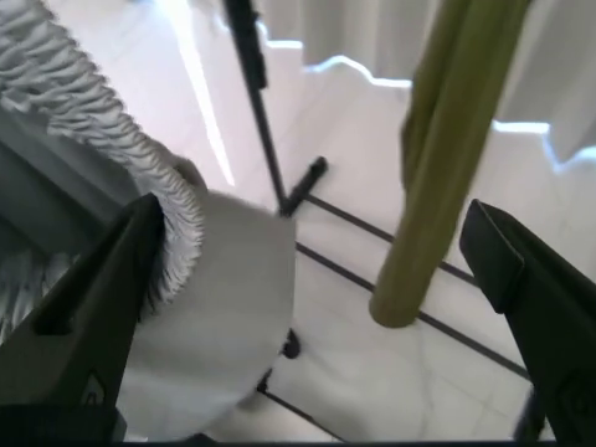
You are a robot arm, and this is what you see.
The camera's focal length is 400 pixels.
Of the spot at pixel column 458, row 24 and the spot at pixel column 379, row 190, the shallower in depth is the spot at pixel column 458, row 24.
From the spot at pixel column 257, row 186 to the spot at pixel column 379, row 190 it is 35.8 cm.
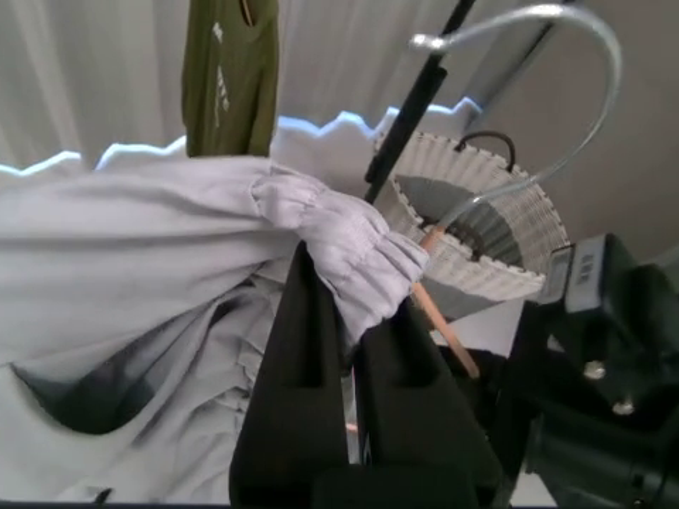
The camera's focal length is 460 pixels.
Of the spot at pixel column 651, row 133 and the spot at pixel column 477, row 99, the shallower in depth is the spot at pixel column 651, row 133.
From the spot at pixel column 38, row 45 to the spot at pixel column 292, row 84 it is 74.1 cm.
